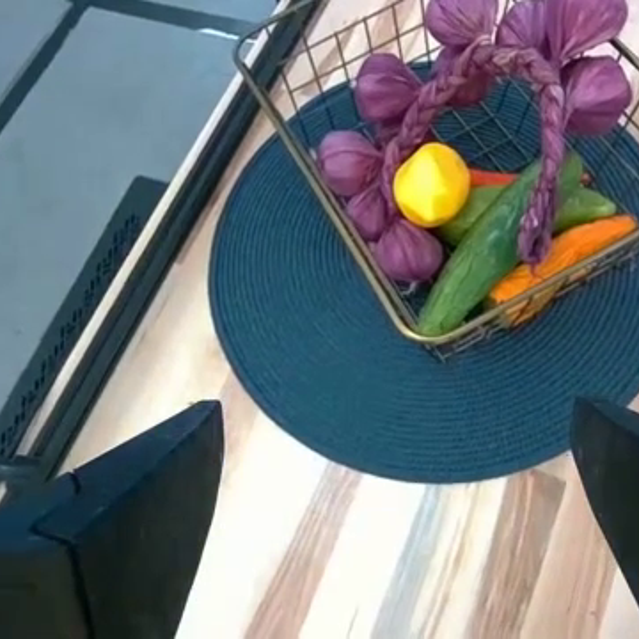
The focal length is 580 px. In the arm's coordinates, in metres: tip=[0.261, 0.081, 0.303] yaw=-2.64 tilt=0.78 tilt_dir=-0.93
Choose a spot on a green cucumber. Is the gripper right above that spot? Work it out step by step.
Green cucumber: at (483, 260)
Going straight down, the gripper lands at: (423, 537)
Error right in the picture ≈ 0.053 m
Error up in the picture ≈ 0.175 m
Picture right, in the arm's axes = (cos(yaw), sin(yaw)) = (cos(-2.64), sin(-2.64)) = (-0.877, -0.481)
Picture up, in the arm's axes = (-sin(yaw), cos(yaw)) = (0.481, -0.877)
Move = error right · picture right + error up · picture up = 0.053 · (-0.877, -0.481) + 0.175 · (0.481, -0.877) = (0.038, -0.179) m
New position = tip + move = (0.261, 0.081) + (0.038, -0.179) = (0.299, -0.098) m
Distance to move = √(0.038² + (-0.179)²) = 0.183 m
Lined up (within 0.02 m)? 0.183 ≥ 0.02, so no
